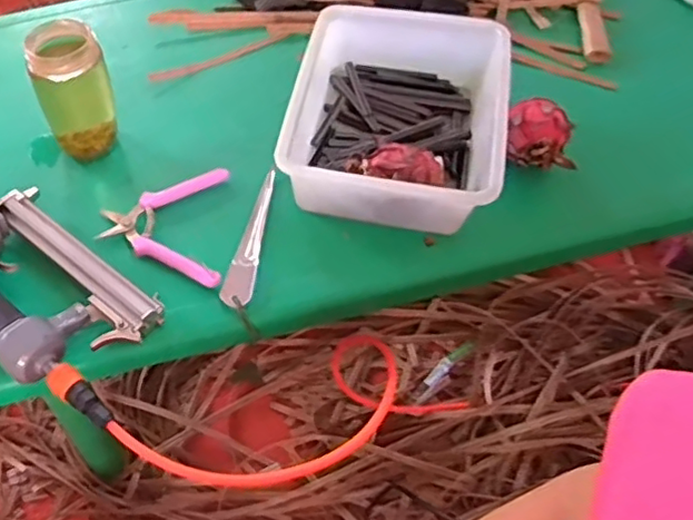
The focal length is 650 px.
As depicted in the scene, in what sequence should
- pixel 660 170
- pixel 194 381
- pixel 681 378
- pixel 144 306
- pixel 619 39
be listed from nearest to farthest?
pixel 681 378, pixel 144 306, pixel 660 170, pixel 619 39, pixel 194 381

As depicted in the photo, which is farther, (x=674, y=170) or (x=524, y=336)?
(x=524, y=336)

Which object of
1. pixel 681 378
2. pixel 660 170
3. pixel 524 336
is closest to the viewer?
pixel 681 378

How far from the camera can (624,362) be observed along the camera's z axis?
1.129 m

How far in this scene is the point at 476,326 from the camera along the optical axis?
1.192m

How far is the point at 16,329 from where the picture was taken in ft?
1.692

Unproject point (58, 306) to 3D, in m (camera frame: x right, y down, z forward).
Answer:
(-0.276, 0.045, 0.586)

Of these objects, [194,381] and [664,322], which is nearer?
[194,381]

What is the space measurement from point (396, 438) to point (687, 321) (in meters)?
0.527

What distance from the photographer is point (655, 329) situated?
3.955ft

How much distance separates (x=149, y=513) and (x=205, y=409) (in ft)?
0.612

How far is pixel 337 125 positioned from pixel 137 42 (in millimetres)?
302

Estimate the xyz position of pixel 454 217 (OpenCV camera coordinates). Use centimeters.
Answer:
(9.6, -4.0, 65.4)

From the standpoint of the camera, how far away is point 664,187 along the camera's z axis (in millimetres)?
814

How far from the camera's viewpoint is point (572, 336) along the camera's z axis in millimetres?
1161

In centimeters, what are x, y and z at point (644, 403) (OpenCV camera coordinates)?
(14.3, 7.2, 36.1)

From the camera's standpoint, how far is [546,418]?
3.499 feet

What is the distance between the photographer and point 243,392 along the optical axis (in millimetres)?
1071

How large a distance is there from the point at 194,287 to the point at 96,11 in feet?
1.616

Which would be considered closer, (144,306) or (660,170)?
(144,306)

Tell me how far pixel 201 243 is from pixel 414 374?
581mm

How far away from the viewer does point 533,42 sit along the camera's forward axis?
0.902 metres

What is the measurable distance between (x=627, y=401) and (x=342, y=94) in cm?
50.9
